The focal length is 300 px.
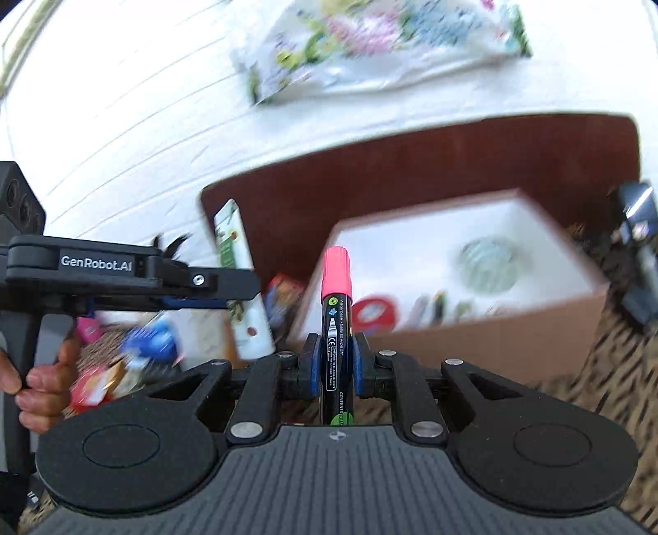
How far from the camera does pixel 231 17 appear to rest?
13.47 inches

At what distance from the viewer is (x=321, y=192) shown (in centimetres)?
48.1

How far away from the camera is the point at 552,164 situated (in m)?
0.408

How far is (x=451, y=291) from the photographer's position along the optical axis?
0.451m

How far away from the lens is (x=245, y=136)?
46.6cm

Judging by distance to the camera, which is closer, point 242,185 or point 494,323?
point 494,323

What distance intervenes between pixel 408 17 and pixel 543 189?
35.2 cm

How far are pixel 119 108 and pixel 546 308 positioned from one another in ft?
2.424

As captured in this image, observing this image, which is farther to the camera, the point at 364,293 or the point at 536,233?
the point at 364,293

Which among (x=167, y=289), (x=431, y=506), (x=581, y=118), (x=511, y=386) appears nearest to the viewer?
(x=431, y=506)

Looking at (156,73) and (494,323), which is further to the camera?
(156,73)

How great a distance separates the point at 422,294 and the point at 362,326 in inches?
4.59

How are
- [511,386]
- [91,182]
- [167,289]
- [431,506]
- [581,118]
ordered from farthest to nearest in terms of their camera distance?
[91,182]
[581,118]
[167,289]
[511,386]
[431,506]

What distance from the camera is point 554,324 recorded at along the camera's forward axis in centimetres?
22.0

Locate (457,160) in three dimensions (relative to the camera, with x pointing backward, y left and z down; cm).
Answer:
(-43.3, -18.5, -16.3)

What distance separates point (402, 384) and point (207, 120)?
0.531 meters

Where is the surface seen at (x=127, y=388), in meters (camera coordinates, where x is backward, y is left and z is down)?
(-0.353, 0.314, 0.183)

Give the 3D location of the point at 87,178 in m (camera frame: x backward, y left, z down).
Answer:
(-0.509, 0.575, -0.200)

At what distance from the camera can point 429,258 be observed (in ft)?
1.641

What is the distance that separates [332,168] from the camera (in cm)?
46.3

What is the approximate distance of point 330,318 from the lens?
0.135m

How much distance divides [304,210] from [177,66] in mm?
362

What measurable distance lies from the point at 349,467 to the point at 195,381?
53 mm
